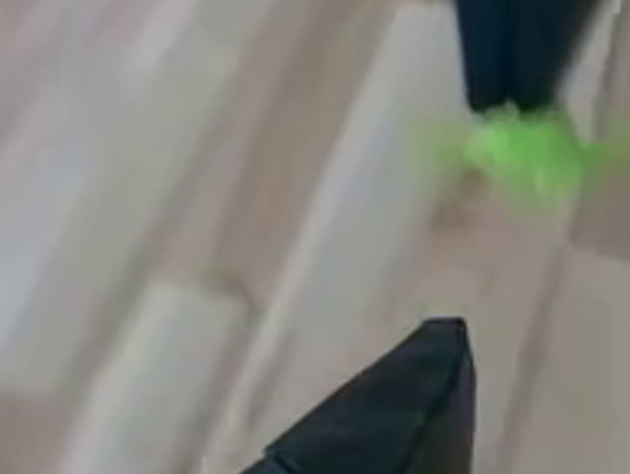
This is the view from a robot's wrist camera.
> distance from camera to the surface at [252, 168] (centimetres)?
40.3 centimetres
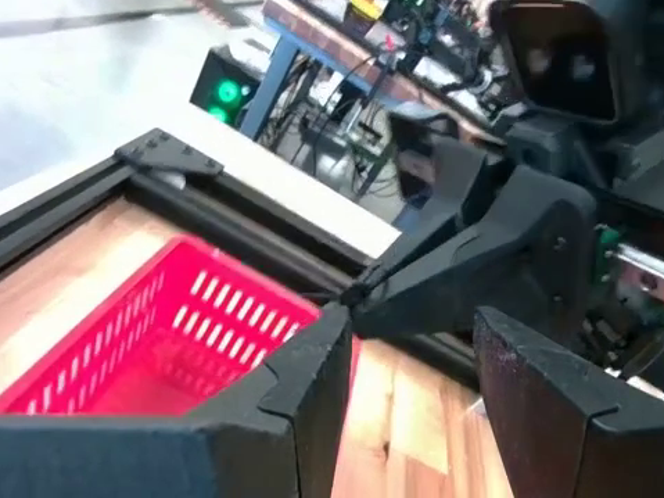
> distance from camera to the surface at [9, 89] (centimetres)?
174.5 centimetres
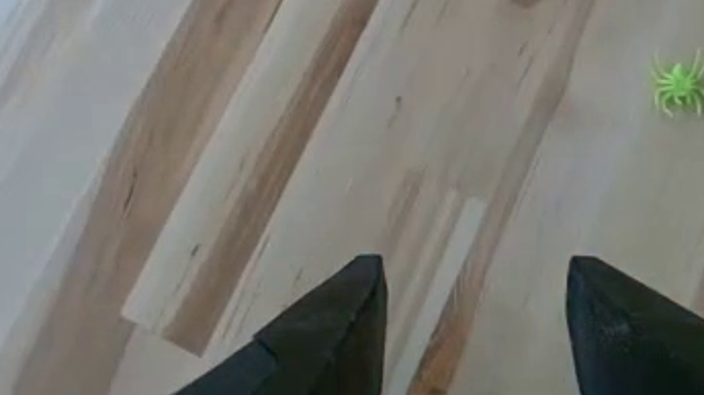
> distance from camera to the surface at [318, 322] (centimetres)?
8.0 centimetres
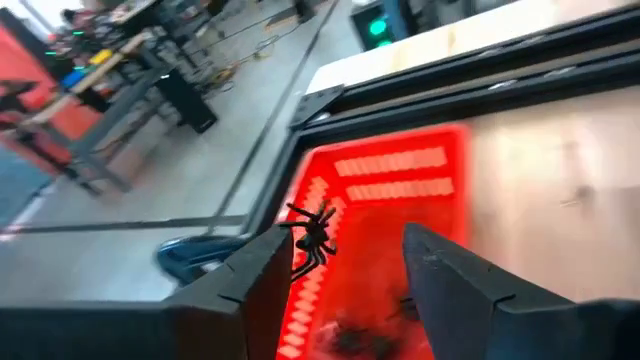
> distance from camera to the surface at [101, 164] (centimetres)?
270.0 centimetres
